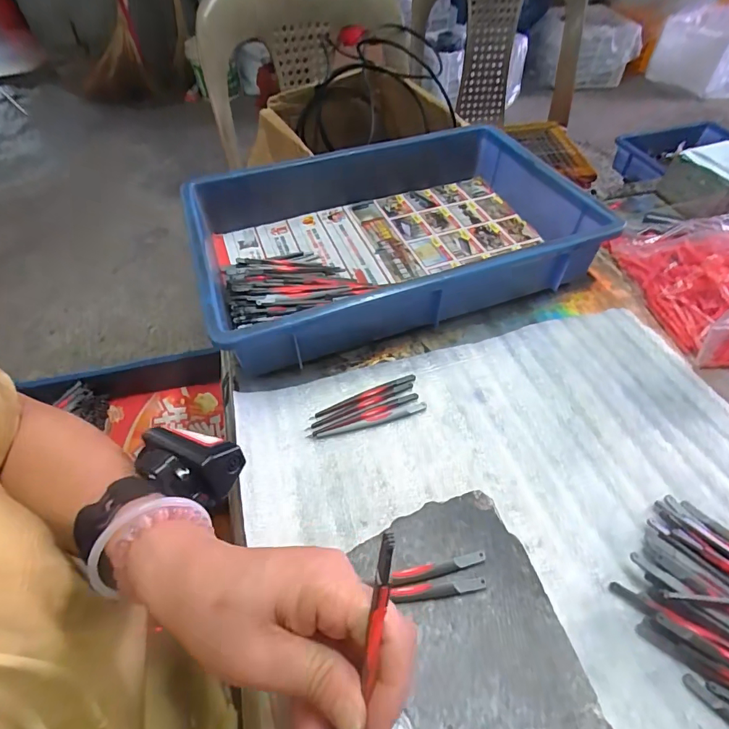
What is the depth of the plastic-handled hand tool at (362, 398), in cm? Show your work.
Opposite edges: (313, 416), (415, 379)
Actual size across the view ≈ 10.3 cm
Size in the image = √((415 − 313)² + (416 − 379)²) = 109 px
Focal length ≈ 440 px
Depth = focal length × actual size / size in the image = 440 × 10.3 / 109 = 41.6 cm
